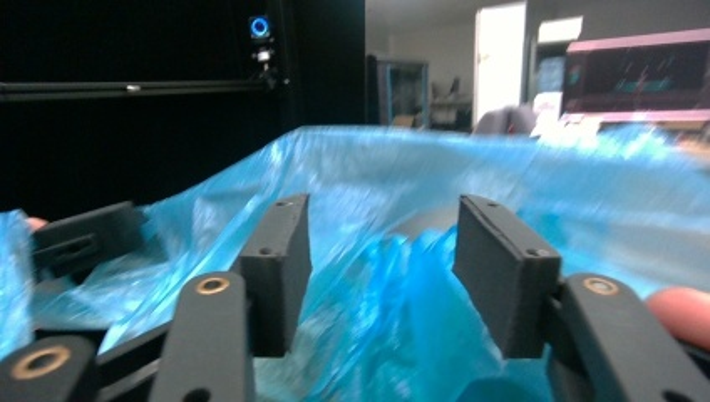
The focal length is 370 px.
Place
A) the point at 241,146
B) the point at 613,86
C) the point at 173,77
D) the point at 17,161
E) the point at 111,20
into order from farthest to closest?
the point at 613,86, the point at 241,146, the point at 173,77, the point at 111,20, the point at 17,161

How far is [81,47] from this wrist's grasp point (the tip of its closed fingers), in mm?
1208

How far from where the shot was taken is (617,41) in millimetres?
1620

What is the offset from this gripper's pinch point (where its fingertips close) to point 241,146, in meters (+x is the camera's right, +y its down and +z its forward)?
(-0.449, -0.220, 1.319)

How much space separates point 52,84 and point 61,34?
16.9cm

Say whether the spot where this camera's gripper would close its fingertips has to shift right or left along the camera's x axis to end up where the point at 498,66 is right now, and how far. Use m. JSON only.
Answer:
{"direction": "right", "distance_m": 1.862}

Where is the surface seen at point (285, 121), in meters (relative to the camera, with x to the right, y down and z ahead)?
(-0.291, -0.338, 1.552)

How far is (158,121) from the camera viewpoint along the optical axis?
114.2cm

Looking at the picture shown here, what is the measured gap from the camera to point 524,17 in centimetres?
440.3

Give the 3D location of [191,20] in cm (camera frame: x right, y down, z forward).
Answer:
(-54.8, -60.8, 122.2)

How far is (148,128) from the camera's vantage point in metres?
1.120

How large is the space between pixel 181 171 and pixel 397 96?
3.257 feet

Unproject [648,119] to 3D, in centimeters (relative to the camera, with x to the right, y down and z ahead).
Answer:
(135.2, -37.1, 165.3)

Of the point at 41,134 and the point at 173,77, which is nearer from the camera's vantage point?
the point at 41,134

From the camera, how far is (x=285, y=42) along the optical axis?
1463mm

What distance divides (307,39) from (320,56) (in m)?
0.090

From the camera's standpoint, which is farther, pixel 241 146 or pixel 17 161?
pixel 241 146

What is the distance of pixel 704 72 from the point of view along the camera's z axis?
1.542 meters

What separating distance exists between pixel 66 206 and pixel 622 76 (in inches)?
86.21

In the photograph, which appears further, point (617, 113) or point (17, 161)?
point (617, 113)

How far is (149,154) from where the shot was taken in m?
1.140

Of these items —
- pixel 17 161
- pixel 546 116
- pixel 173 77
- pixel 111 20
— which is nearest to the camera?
pixel 17 161

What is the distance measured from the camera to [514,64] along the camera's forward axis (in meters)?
4.606

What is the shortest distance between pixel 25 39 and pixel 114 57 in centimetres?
19.3

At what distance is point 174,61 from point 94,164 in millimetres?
423

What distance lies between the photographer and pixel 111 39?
1.028 meters
